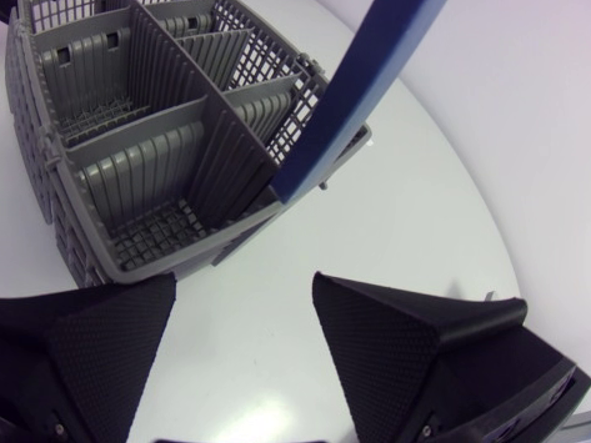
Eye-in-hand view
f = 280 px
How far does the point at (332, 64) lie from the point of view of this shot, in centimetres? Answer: approximately 40.5 centimetres
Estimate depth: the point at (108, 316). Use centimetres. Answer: approximately 5.8 centimetres
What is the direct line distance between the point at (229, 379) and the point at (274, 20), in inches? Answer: approximately 19.6 inches
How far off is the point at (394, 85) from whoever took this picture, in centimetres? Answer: approximately 48.4 centimetres
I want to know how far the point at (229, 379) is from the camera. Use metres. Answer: approximately 0.178 metres
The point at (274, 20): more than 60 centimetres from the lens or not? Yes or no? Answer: no
